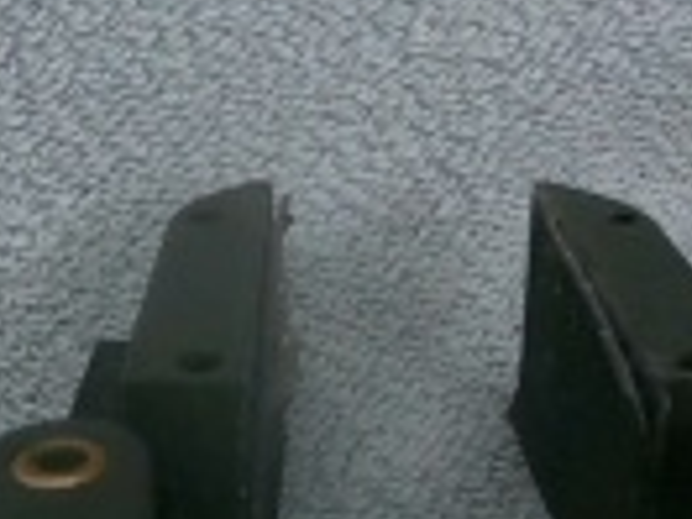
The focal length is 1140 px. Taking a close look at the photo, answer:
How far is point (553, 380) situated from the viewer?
3.71 inches

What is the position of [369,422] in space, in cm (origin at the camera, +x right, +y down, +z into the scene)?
(0.2, 1.5, 10.6)

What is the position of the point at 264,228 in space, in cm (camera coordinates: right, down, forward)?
(-0.7, -0.3, 9.3)

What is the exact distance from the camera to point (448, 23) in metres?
0.144

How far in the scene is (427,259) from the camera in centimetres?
12.1

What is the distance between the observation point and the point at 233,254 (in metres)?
0.089

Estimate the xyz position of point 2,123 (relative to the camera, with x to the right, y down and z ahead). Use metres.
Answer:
(-0.034, -0.013, 0.110)

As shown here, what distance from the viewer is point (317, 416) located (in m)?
0.104

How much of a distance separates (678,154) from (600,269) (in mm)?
66

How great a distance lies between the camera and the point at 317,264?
0.378 feet

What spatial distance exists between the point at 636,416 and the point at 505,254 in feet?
0.169

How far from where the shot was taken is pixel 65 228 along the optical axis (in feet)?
0.345

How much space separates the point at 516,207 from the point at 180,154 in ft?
0.129

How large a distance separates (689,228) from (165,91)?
2.58 inches

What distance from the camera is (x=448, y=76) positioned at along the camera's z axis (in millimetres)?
139

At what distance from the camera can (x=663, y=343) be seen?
0.077m
